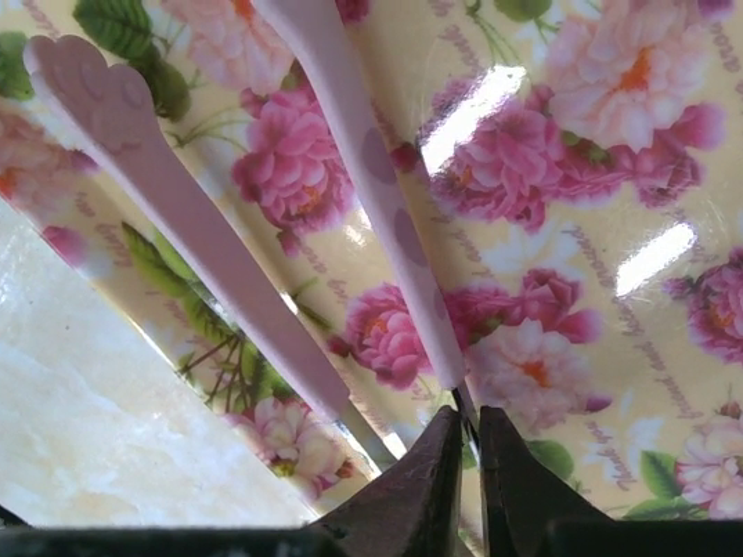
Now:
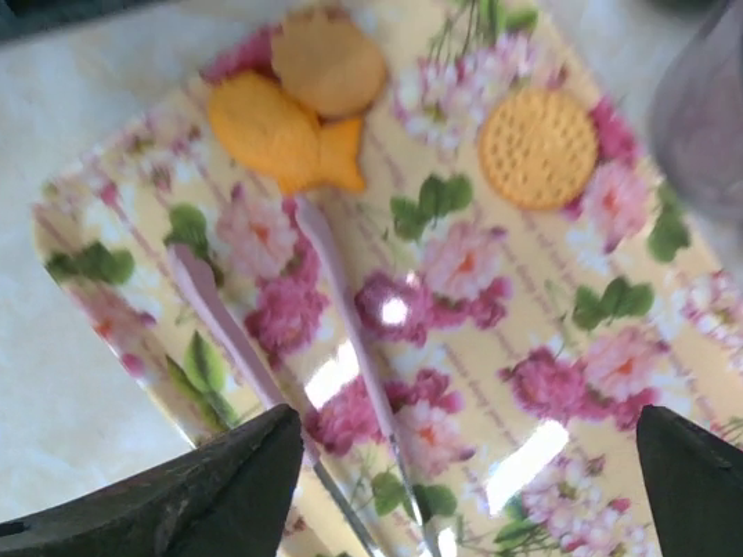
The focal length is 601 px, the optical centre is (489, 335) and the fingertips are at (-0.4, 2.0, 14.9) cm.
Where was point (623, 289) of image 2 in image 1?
out of view
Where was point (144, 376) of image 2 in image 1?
[86, 263]
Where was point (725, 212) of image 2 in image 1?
out of view
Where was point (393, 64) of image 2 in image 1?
out of view
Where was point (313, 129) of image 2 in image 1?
out of view
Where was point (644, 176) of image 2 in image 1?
out of view
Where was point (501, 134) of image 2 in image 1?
out of view
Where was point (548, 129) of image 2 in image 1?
out of view
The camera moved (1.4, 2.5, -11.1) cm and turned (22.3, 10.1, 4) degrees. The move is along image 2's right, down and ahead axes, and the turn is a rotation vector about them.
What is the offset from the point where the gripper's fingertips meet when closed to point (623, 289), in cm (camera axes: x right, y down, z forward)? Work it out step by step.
Same point in image 1: out of view, so can't triangulate
Depth ≈ 25.4 cm
Right of the camera = (x - centre x) × depth / focal length = (623 - 489) × 25.4 / 601 = 5.7 cm
Down from the camera = (y - centre y) × depth / focal length = (289 - 335) × 25.4 / 601 = -1.9 cm
Offset = (right, down, depth) - fingertips = (5.7, -1.9, 25.4) - (-0.4, 2.0, 14.9) = (6.1, -3.9, 10.5) cm
Between the fingers? no
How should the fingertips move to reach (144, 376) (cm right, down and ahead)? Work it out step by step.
Same point in image 1: (86, 263)
Lens distortion: small
Without the rotation = (86, 263) rotated by (-22.3, -10.1, -4) degrees = (-110, 549)
Parallax in x = -110 - 144 = -254 px
Pixels from centre = -110 - 489 = -599 px
Depth = (focal length × move right - pixels from centre × move ahead) / parallax = (601 × 1.4 - (-599) × (-11.1)) / (-254) = (841.4 - 6648.9) / (-254) = -5807.5 / (-254) = 22.9 cm
Right of the camera ≈ -13.3 cm
Down from the camera ≈ 1.6 cm
Offset = (right, down, depth) - fingertips = (-13.3, 1.6, 22.9) - (-0.4, 2.0, 14.9) = (-12.9, -0.4, 8.0) cm
Between the fingers? no
